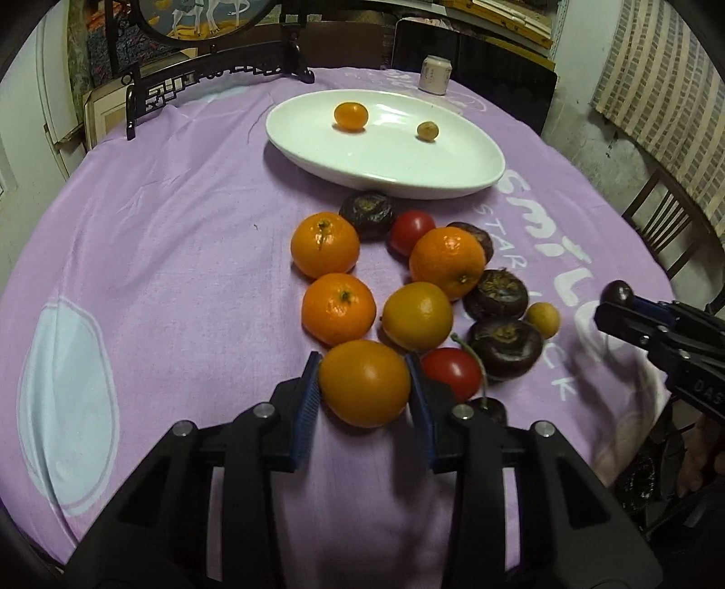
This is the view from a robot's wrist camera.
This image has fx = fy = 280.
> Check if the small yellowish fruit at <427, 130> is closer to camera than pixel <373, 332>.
No
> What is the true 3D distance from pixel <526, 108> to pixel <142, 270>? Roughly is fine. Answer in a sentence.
Between pixel <526, 108> and pixel <142, 270>, the distance is 69 inches.
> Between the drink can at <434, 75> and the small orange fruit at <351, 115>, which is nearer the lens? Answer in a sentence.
Of the small orange fruit at <351, 115> and the drink can at <434, 75>, the camera is closer to the small orange fruit.
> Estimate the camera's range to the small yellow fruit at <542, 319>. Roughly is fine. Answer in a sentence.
In camera coordinates, the small yellow fruit at <542, 319> has a depth of 6 inches.
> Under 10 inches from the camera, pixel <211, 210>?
Yes
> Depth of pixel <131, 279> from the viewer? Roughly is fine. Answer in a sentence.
Pixel <131, 279> has a depth from the camera of 6 inches.
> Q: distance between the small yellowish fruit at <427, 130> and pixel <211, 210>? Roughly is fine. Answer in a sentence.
The small yellowish fruit at <427, 130> and pixel <211, 210> sit about 10 inches from each other.
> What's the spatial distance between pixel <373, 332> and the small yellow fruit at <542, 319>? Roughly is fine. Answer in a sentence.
A string stretched from pixel <373, 332> to the small yellow fruit at <542, 319> would measure 4 inches.
